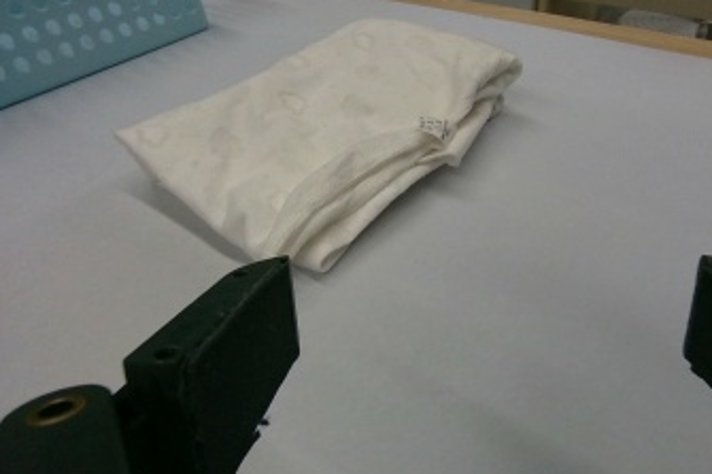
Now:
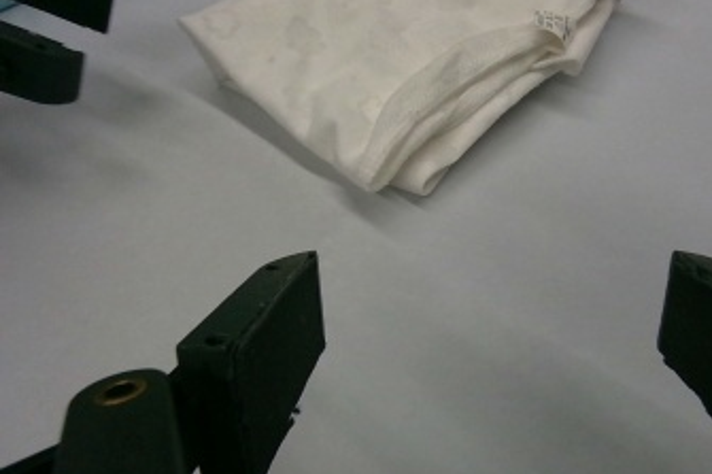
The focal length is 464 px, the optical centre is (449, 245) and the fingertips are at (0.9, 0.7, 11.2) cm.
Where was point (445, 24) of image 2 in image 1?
[347, 129]
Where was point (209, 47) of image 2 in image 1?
[141, 155]
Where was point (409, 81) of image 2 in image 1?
[309, 178]
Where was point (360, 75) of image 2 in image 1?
[272, 173]
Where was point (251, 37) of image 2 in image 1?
[179, 145]
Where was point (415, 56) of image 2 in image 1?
[319, 156]
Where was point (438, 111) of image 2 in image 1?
[334, 201]
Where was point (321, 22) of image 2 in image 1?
[242, 131]
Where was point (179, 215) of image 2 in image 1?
[102, 300]
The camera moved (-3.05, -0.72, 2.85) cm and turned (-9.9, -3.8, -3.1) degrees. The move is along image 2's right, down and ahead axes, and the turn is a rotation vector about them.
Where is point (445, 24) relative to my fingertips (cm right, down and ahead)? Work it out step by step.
In image 1: (347, 129)
Lens distortion: small
With the camera's turn undone = (347, 129) rotated by (9.9, 3.8, 3.1) degrees = (383, 36)
Parallax in x = 383 − 445 = -62 px
Pixels from centre = 383 − 449 = -66 px
Depth = (focal length × move right − pixels from centre × move ahead) ÷ parallax = (464 × (-3.05) − (-66) × 2.85) ÷ (-62) = (-1415.2 − (-188.1)) ÷ (-62) = -1227.1 ÷ (-62) = 19.8 cm
Right of the camera = (x − centre x) × depth ÷ focal length = (445 − 449) × 19.8 ÷ 464 = -0.2 cm
Down from the camera = (y − centre y) × depth ÷ focal length = (24 − 245) × 19.8 ÷ 464 = -9.4 cm
Offset = (right, down, depth) − fingertips = (-0.2, -9.4, 19.8) − (0.9, 0.7, 11.2) = (-1.1, -10.1, 8.6) cm
Between the fingers? no
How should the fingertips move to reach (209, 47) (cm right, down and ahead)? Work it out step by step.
In image 1: (141, 155)
Lens distortion: small
With the camera's turn undone = (141, 155) rotated by (9.9, 3.8, 3.1) degrees = (176, 57)
Parallax in x = 176 − 209 = -33 px
Pixels from centre = 176 − 449 = -273 px
Depth = (focal length × move right − pixels from centre × move ahead) ÷ parallax = (464 × (-3.05) − (-273) × 2.85) ÷ (-33) = (-1415.2 − (-778.05)) ÷ (-33) = -637.15 ÷ (-33) = 19.3 cm
Right of the camera = (x − centre x) × depth ÷ focal length = (209 − 449) × 19.3 ÷ 464 = -10.0 cm
Down from the camera = (y − centre y) × depth ÷ focal length = (47 − 245) × 19.3 ÷ 464 = -8.2 cm
Offset = (right, down, depth) − fingertips = (-10.0, -8.2, 19.3) − (0.9, 0.7, 11.2) = (-10.9, -8.9, 8.1) cm
Between the fingers? no
